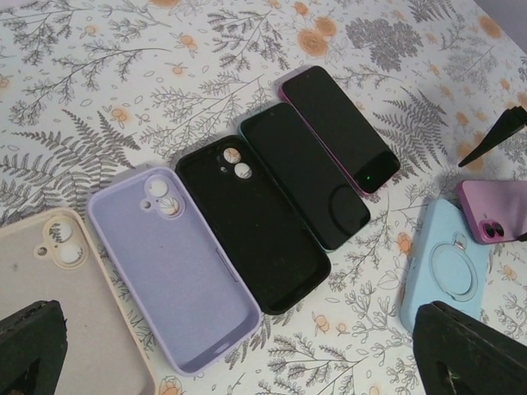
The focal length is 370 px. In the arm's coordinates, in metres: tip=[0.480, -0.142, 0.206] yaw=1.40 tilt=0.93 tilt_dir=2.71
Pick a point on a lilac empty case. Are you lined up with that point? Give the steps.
Lilac empty case: at (169, 267)
Spot straight below the gripper: (153, 349)
Gap right in the picture ≈ 0.006 m
Gap up in the picture ≈ 0.059 m
Picture right, in the arm's axes = (cos(yaw), sin(yaw)) = (cos(1.40), sin(1.40)) = (0.170, 0.985)
Picture up, in the arm's axes = (-sin(yaw), cos(yaw)) = (-0.985, 0.170)
Move = gap right × picture right + gap up × picture up = 0.006 × (0.170, 0.985) + 0.059 × (-0.985, 0.170) = (-0.057, 0.016) m
New position = tip + move = (0.480, -0.142) + (-0.057, 0.016) = (0.423, -0.126) m
Distance to move = √((-0.057)² + 0.016²) = 0.059 m
Lined up (within 0.02 m)? 0.059 ≥ 0.02, so no
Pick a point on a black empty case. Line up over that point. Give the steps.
Black empty case: at (254, 231)
Spot straight below the gripper: (153, 349)
Gap right in the picture ≈ 0.075 m
Gap up in the picture ≈ 0.093 m
Picture right, in the arm's axes = (cos(yaw), sin(yaw)) = (cos(1.40), sin(1.40)) = (0.170, 0.985)
Picture up, in the arm's axes = (-sin(yaw), cos(yaw)) = (-0.985, 0.170)
Move = gap right × picture right + gap up × picture up = 0.075 × (0.170, 0.985) + 0.093 × (-0.985, 0.170) = (-0.079, 0.090) m
New position = tip + move = (0.480, -0.142) + (-0.079, 0.090) = (0.401, -0.052) m
Distance to move = √((-0.079)² + 0.090²) = 0.120 m
Already lined up (within 0.02 m)? 0.120 ≥ 0.02, so no
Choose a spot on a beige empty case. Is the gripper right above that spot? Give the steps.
Beige empty case: at (39, 283)
Spot straight below the gripper: (153, 349)
Gap right in the picture ≈ -0.082 m
Gap up in the picture ≈ 0.041 m
Picture right, in the arm's axes = (cos(yaw), sin(yaw)) = (cos(1.40), sin(1.40)) = (0.170, 0.985)
Picture up, in the arm's axes = (-sin(yaw), cos(yaw)) = (-0.985, 0.170)
Move = gap right × picture right + gap up × picture up = -0.082 × (0.170, 0.985) + 0.041 × (-0.985, 0.170) = (-0.054, -0.074) m
New position = tip + move = (0.480, -0.142) + (-0.054, -0.074) = (0.426, -0.216) m
Distance to move = √((-0.054)² + (-0.074)²) = 0.092 m
Lined up (within 0.02 m)? 0.092 ≥ 0.02, so no
